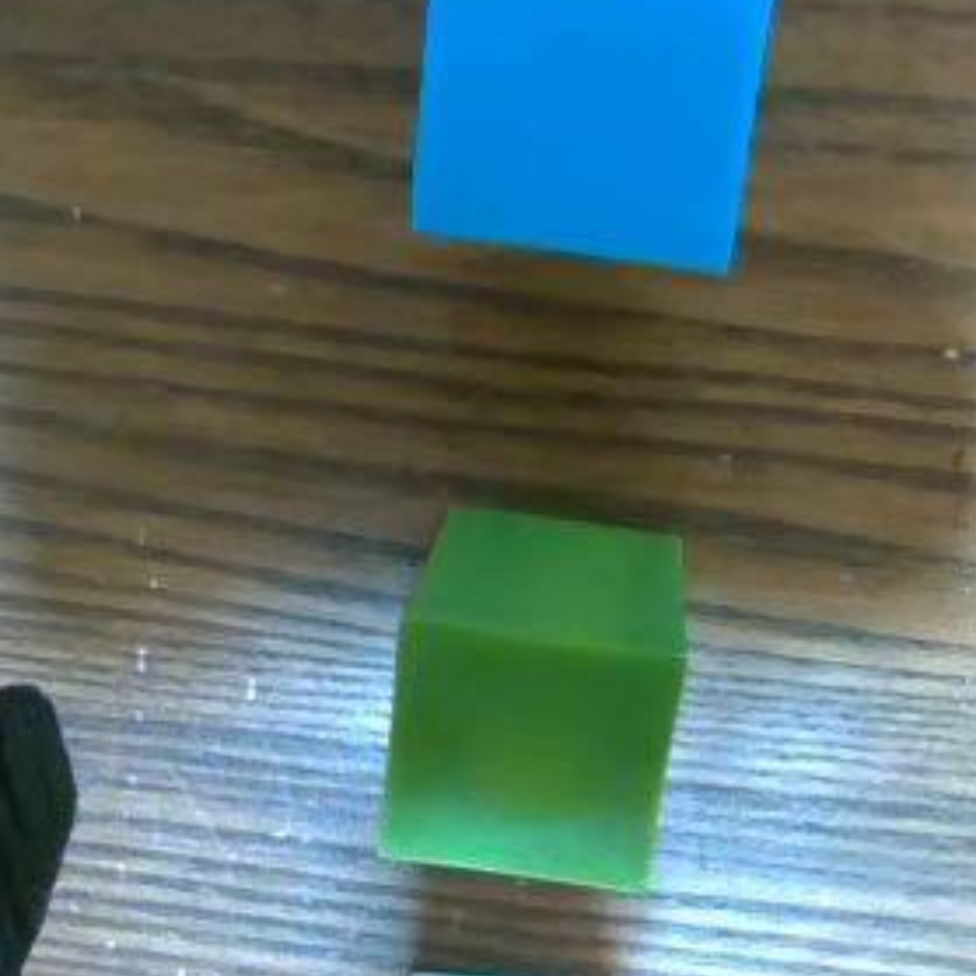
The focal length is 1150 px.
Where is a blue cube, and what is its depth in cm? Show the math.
Position in the image: (596, 8)
Opposite edges: (424, 60), (754, 105)
Size in the image = sqrt((754 - 424)**2 + (105 - 60)**2) = 333 px
Real size ~ 2.5 cm
Distance = focal length * real size / size in the image = 1150 * 2.5 / 333 = 8.6 cm
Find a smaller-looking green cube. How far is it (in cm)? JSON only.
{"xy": [540, 638], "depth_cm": 10.1}
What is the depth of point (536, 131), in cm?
8.7
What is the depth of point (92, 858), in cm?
13.8
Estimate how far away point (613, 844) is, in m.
0.105
